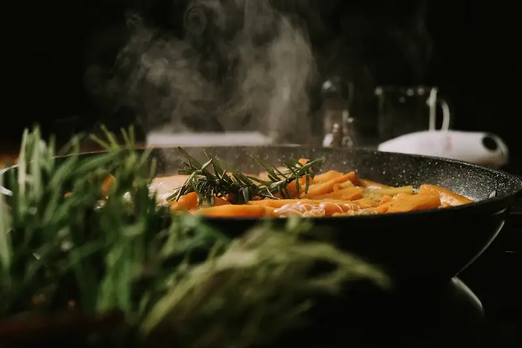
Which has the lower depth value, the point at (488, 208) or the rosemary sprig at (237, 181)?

the point at (488, 208)

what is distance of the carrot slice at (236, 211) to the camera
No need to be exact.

366 millimeters

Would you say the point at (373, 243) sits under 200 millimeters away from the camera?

nope

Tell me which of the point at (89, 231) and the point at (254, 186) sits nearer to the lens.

the point at (89, 231)

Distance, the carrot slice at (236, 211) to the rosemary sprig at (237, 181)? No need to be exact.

97 millimeters

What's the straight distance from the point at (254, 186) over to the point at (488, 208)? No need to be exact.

148 millimeters

